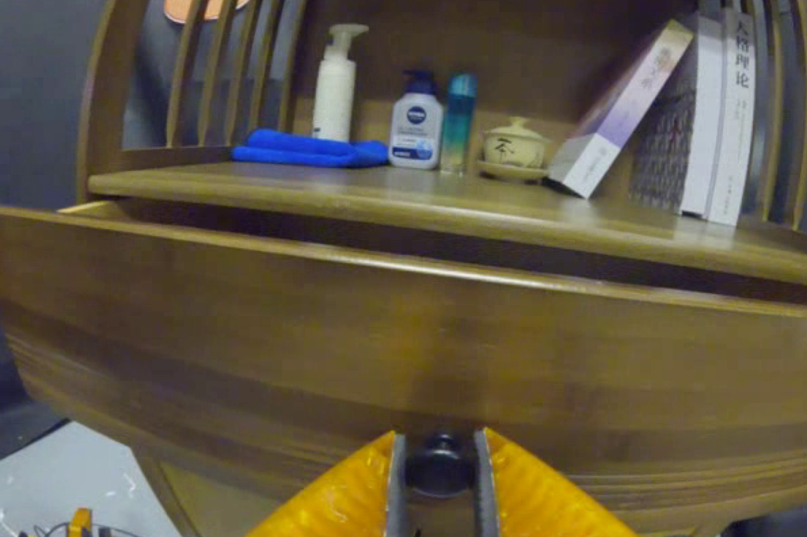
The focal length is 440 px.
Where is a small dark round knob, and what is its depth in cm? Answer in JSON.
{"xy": [438, 461], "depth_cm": 12.1}
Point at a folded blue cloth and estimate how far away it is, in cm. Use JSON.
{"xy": [308, 149], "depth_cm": 40.8}
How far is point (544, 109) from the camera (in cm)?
50.3
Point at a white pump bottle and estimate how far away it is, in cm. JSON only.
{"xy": [337, 86], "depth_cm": 45.0}
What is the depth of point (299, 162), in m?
0.399
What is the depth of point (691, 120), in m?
0.346
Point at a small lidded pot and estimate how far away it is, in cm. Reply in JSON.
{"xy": [513, 147], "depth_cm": 44.9}
